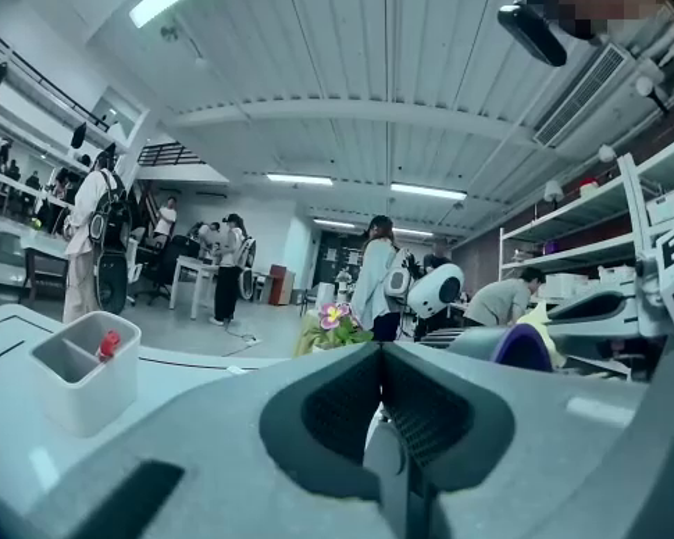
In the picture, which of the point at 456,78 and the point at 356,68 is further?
the point at 356,68

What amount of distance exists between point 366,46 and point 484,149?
78.07 inches

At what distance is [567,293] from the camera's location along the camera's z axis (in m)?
1.14

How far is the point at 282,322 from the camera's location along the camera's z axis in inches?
151.06

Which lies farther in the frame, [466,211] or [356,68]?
[466,211]

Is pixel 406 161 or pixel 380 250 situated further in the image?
pixel 406 161

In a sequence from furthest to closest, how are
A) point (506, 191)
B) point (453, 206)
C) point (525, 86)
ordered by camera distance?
1. point (453, 206)
2. point (506, 191)
3. point (525, 86)

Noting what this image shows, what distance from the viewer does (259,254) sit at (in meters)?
4.98

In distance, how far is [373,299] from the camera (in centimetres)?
130.7

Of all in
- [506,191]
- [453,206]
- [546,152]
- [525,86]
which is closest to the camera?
[525,86]

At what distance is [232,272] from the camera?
3.09 m

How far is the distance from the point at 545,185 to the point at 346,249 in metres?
4.18

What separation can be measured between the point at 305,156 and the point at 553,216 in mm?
3717

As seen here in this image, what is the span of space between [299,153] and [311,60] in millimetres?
1875

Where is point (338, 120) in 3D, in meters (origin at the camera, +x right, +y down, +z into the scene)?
(-0.051, -1.906, 2.310)

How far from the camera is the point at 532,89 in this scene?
97.1 cm

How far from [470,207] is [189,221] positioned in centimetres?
671.6

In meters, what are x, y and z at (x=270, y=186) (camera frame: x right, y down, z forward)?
(-1.640, -1.918, 4.771)

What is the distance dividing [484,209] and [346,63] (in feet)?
12.81

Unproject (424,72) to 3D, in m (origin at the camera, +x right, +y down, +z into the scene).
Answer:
(0.738, -1.827, 1.324)

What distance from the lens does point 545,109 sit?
1.08 m

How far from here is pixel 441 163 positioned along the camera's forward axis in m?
2.67

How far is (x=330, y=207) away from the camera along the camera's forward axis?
5085 millimetres
